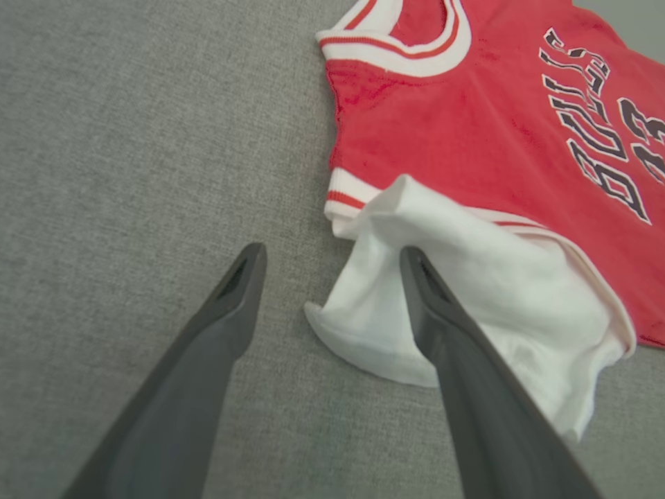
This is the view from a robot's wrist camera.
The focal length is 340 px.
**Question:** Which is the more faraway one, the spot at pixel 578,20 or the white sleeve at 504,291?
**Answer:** My answer is the spot at pixel 578,20.

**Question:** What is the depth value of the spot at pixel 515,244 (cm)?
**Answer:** Approximately 10.9 centimeters.

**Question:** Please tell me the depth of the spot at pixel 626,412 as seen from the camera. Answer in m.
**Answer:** 0.153 meters, roughly.

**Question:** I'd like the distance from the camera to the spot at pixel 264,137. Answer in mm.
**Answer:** That's 121 millimeters.

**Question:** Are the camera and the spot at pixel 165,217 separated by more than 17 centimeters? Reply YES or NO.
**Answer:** NO

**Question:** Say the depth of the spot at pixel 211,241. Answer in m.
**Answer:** That's 0.105 meters.

